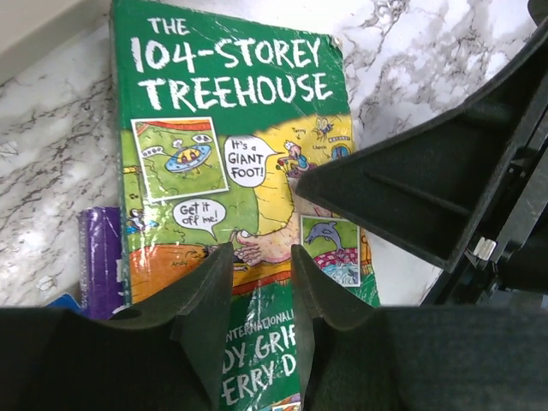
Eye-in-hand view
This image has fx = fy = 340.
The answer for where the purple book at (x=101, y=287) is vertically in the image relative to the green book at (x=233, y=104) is down.
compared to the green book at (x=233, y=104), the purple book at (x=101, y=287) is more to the left in this shot.
